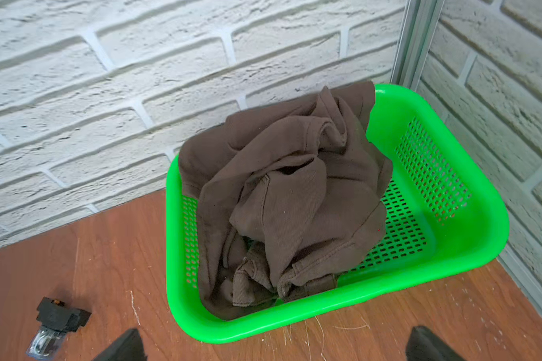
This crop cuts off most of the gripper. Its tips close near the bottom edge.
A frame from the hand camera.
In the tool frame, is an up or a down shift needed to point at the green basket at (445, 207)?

down

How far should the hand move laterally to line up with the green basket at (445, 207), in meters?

0.209 meters right

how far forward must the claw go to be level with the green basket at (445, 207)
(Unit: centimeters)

23.8 centimeters

